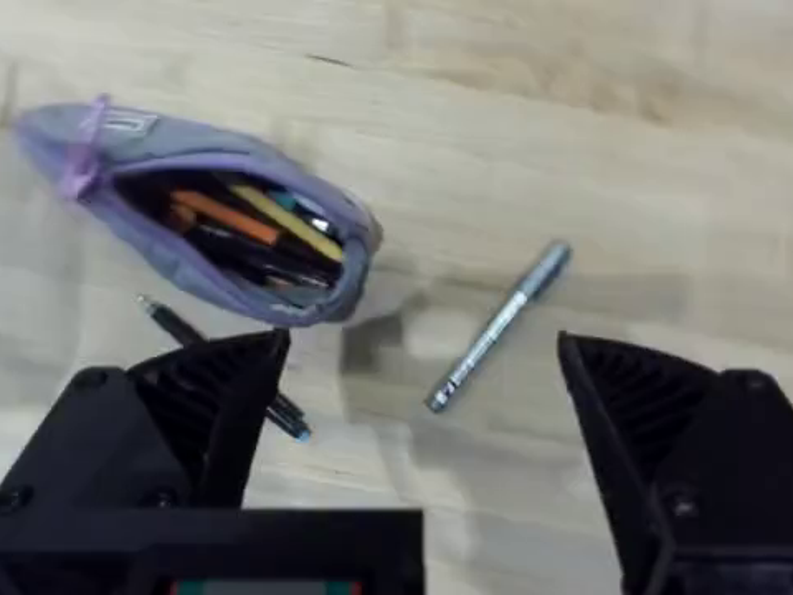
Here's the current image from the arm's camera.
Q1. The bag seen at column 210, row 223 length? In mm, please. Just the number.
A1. 224

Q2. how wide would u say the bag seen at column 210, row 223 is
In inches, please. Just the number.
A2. 3.4

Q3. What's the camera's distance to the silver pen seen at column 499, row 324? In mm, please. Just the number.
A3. 397

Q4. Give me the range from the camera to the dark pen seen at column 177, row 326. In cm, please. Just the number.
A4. 40.5

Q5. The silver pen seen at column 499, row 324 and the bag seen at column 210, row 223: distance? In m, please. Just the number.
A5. 0.195

